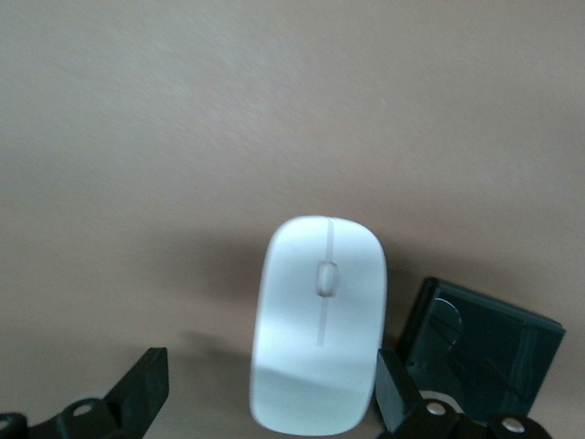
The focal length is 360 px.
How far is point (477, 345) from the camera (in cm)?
17.7
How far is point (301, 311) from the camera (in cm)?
16.5
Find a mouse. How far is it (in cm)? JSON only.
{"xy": [324, 283], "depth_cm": 16.3}
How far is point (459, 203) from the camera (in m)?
0.18
